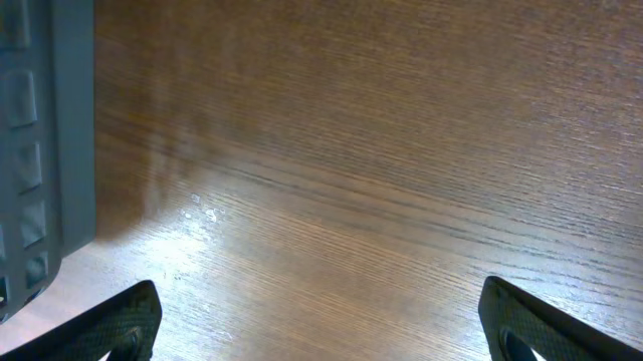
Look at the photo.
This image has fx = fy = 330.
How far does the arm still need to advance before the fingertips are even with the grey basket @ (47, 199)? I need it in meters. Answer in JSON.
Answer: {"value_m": 0.090}
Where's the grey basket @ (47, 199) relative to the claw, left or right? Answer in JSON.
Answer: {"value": "left"}
